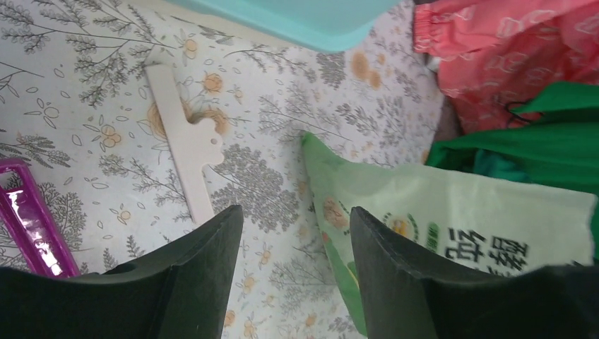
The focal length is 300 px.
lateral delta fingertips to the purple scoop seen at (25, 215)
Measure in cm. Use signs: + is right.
-18
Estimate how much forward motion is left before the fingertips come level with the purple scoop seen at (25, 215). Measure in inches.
1
